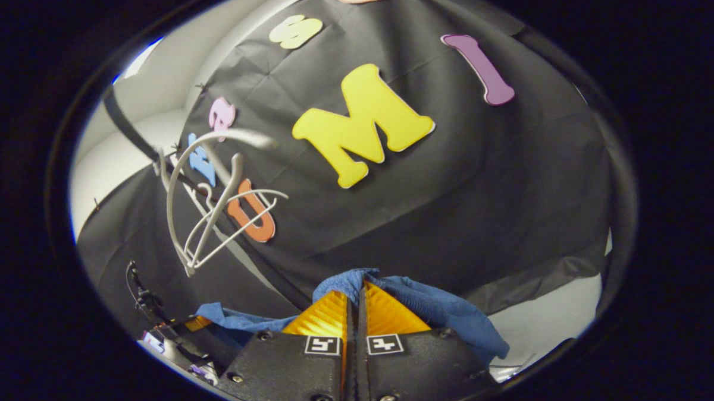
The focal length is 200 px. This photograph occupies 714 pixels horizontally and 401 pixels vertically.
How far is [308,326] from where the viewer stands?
3.09 inches

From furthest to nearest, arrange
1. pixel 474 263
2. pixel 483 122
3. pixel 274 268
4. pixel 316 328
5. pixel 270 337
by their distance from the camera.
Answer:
pixel 274 268, pixel 474 263, pixel 483 122, pixel 316 328, pixel 270 337

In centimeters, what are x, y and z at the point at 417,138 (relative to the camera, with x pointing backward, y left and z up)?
(-47.8, -16.7, 19.3)

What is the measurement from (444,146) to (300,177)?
1.540ft

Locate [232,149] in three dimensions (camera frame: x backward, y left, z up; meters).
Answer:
(-0.676, 0.537, 0.259)

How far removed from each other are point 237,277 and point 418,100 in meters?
1.27

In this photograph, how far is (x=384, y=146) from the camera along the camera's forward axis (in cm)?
51.1

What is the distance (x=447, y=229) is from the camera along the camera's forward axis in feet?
1.82

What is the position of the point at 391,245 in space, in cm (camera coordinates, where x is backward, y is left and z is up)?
(-61.6, -11.8, -16.9)

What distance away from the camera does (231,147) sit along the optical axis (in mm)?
674

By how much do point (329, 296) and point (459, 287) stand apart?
757mm

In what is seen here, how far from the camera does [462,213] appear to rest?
0.52 metres

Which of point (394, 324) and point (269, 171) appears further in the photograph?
point (269, 171)

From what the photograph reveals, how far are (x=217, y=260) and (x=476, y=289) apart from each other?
1361 millimetres

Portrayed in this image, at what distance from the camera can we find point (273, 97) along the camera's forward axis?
56.0 cm

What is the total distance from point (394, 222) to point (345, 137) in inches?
12.93

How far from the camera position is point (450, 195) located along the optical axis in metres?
0.51

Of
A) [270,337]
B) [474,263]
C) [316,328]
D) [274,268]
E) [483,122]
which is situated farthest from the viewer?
[274,268]

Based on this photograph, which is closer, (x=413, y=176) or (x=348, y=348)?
(x=348, y=348)

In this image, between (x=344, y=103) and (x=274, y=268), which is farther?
(x=274, y=268)

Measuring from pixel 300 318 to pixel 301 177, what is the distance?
58.6 centimetres

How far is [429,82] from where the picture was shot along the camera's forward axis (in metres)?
0.41

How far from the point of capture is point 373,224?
1.999 ft
